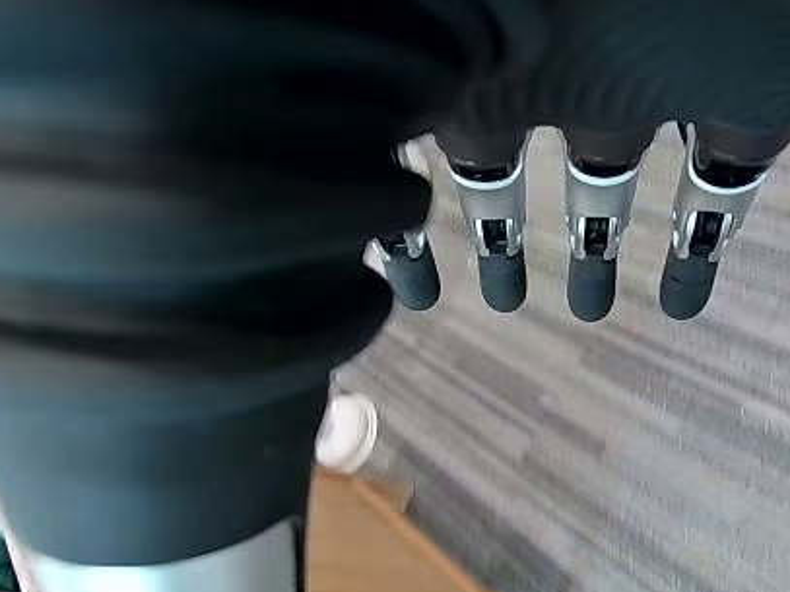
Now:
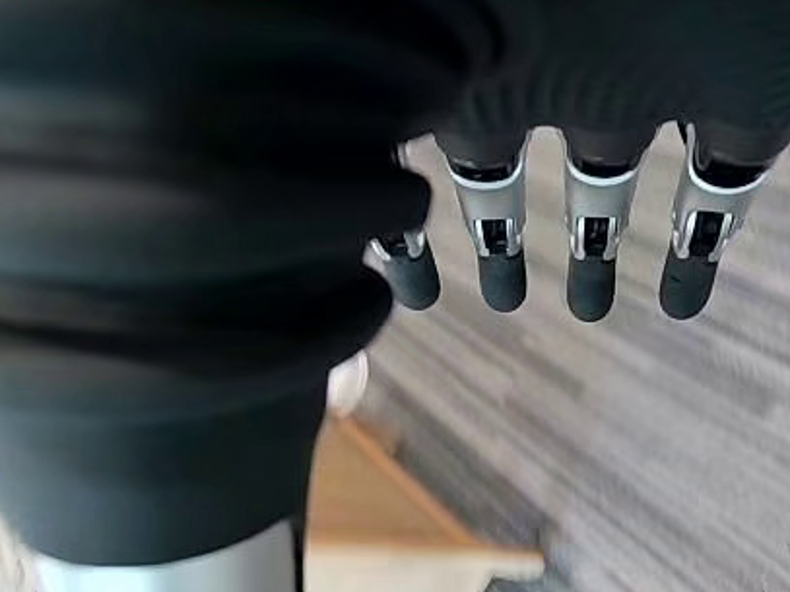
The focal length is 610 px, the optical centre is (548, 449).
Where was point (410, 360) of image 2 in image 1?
[422, 419]
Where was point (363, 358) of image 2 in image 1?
[380, 414]
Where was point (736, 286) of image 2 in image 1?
[761, 348]
